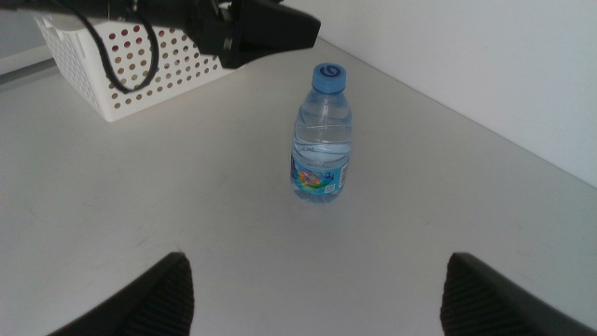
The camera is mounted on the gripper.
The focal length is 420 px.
Can you confirm the jaws are lined up with the cap at <328, 83> to within 0.4 inches?
(a) Yes
(b) No
(b) No
how far forward must the claw go to be level with the cap at <328, 83>
(a) 34.3 inches
(b) 20.0 inches
(c) 6.8 inches
(d) 11.7 inches
(d) 11.7 inches
how much distance between gripper fingers and the bottle label at <320, 182>
(a) 8.5 inches
(b) 3.3 inches
(c) 13.7 inches
(d) 5.3 inches
(c) 13.7 inches
